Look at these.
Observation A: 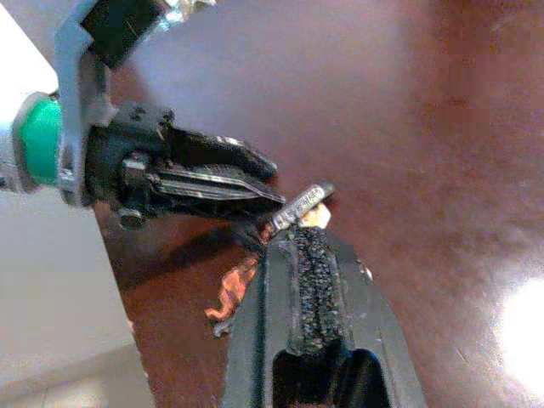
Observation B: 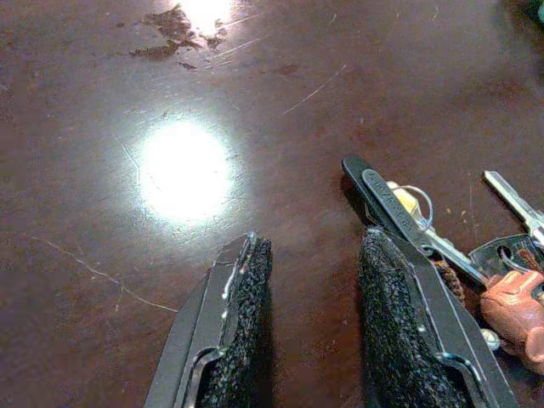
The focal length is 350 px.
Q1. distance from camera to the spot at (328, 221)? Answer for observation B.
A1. Maybe 4.8 inches.

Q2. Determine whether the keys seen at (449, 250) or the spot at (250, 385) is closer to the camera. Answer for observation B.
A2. Pretty sure it's the spot at (250, 385).

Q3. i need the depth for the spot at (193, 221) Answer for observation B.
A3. It's roughly 4.6 inches from the lens.

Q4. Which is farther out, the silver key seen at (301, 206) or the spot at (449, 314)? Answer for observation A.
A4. The silver key seen at (301, 206) sits farther back.

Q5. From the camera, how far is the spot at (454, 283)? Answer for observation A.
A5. Somewhere near 6.1 inches.

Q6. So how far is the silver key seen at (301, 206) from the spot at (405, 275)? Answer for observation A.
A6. ~2.7 inches

